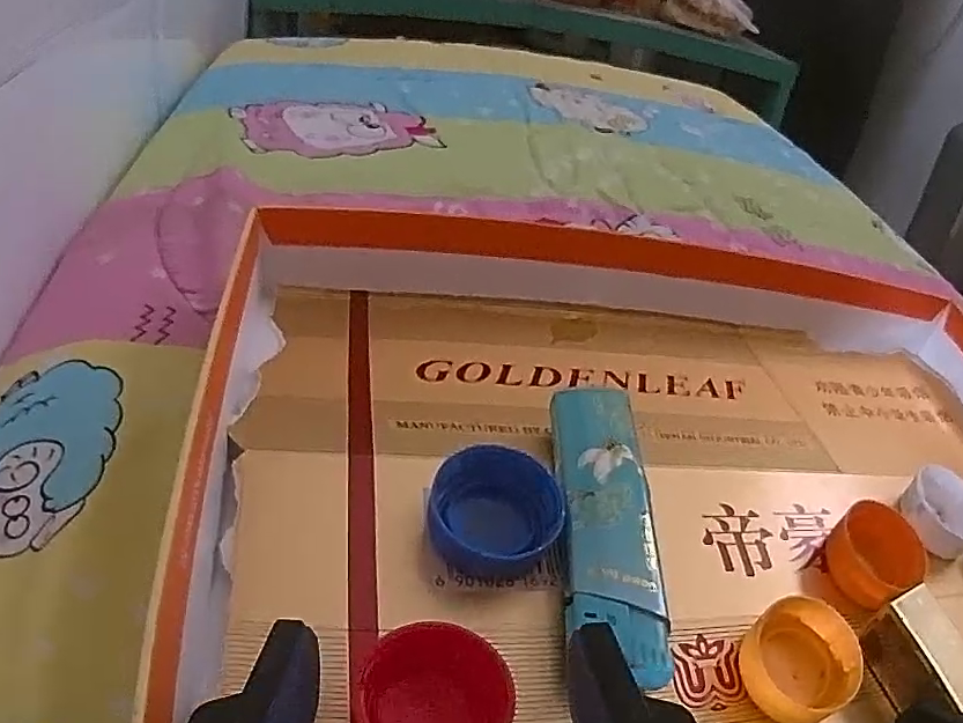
(1) Compared with 2 cm, is the blue cap at (496, 500) narrower? True or false?
Solution: False.
(2) Using the wrist camera's axes, express the position of the red bottle cap at (432, 699) relative to the blue cap at (496, 500) as left/right, up/down and forward/back distances. In centimetres, please. Roughly is fine.
Solution: Left: 1 cm, then down: 4 cm, then back: 3 cm.
